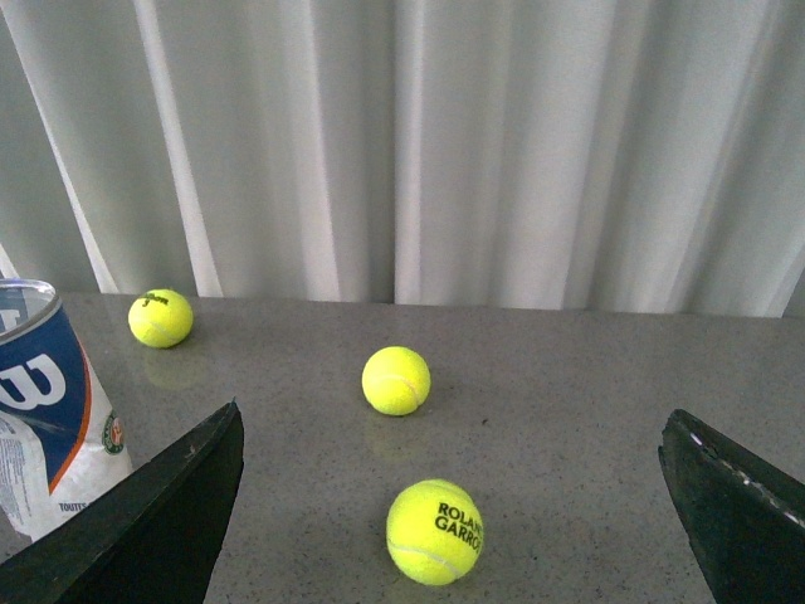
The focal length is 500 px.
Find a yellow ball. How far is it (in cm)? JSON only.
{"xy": [434, 525], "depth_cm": 32.6}
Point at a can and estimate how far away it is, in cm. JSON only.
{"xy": [63, 443], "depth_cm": 28.2}
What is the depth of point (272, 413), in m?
0.51
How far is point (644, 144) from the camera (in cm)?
61.0
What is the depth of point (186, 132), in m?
0.57
